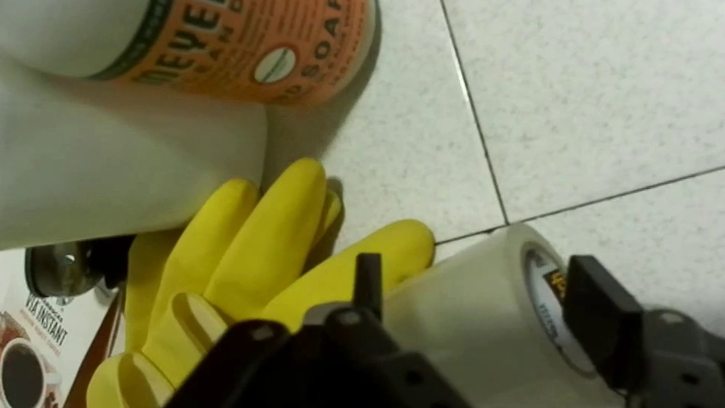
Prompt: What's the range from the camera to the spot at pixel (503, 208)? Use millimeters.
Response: about 201 mm

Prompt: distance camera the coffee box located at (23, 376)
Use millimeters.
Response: about 340 mm

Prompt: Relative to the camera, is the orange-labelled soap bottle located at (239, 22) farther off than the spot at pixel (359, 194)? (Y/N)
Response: N

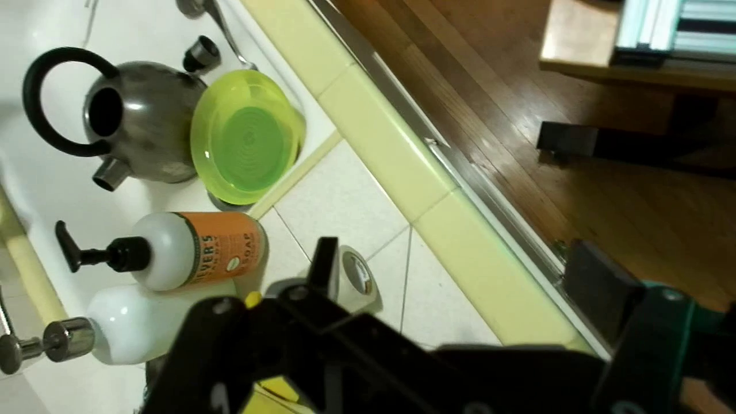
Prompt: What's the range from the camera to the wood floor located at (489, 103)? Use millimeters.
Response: about 1270 mm

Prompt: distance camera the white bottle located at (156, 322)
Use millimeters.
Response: about 361 mm

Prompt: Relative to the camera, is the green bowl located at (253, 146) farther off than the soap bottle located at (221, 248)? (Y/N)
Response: Y

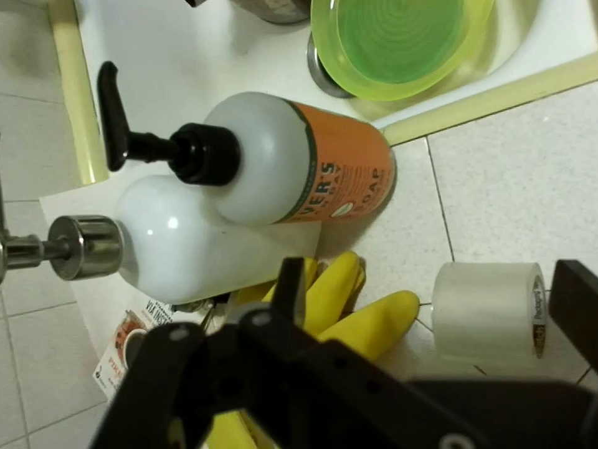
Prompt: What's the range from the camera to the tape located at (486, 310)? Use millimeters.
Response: about 223 mm

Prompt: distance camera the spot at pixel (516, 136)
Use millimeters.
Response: about 257 mm

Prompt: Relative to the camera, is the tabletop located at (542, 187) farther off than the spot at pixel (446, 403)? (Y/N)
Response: Y

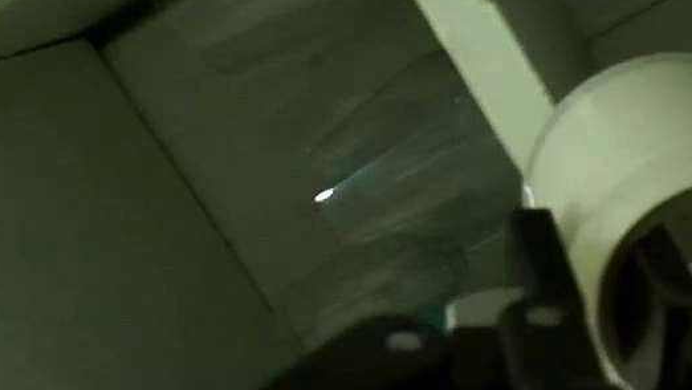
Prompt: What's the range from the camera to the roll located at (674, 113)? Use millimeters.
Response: about 164 mm

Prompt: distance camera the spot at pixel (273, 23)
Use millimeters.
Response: about 617 mm

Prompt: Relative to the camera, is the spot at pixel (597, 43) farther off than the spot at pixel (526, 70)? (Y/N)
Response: Y

